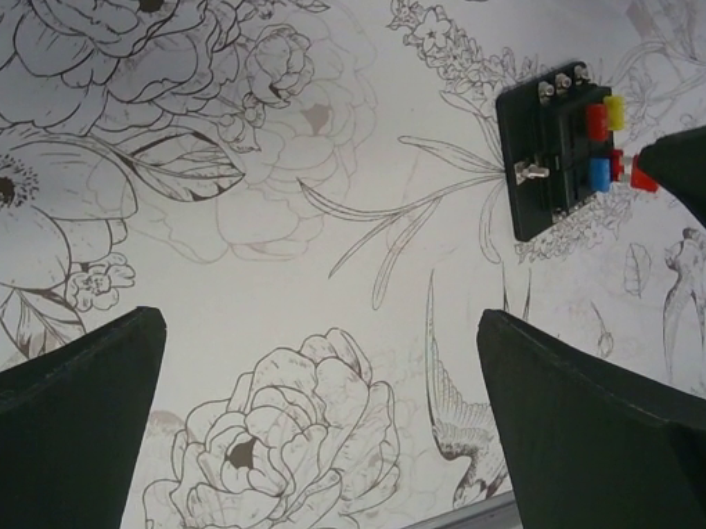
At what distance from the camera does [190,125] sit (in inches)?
7.84

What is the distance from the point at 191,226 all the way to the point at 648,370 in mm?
397

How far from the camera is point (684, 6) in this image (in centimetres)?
35.9

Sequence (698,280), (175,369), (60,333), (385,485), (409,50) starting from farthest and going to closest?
(698,280)
(385,485)
(409,50)
(175,369)
(60,333)

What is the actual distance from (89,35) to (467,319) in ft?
0.758

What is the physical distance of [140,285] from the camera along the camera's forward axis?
7.97 inches

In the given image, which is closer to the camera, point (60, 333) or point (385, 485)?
point (60, 333)

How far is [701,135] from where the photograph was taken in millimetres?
232

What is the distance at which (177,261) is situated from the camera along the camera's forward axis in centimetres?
20.9

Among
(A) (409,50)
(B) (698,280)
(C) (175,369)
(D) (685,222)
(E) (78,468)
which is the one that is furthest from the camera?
(B) (698,280)

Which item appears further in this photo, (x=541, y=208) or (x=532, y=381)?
(x=541, y=208)

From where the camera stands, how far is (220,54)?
199mm

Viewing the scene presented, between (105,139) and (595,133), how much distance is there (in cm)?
24.4

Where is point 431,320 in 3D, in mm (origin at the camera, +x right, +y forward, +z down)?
(42, 294, 30)

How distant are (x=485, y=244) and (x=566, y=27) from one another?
0.420 ft

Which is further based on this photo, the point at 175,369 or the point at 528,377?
the point at 175,369

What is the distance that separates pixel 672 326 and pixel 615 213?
14.5cm

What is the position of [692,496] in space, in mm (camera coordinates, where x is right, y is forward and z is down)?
(39, 65, 27)

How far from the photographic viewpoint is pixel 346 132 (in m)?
0.238

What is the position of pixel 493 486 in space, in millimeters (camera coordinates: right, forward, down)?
(92, 364, 147)

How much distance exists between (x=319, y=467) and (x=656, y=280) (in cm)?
30.2

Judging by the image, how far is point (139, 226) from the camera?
0.197 meters

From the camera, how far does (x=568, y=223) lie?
0.343 m
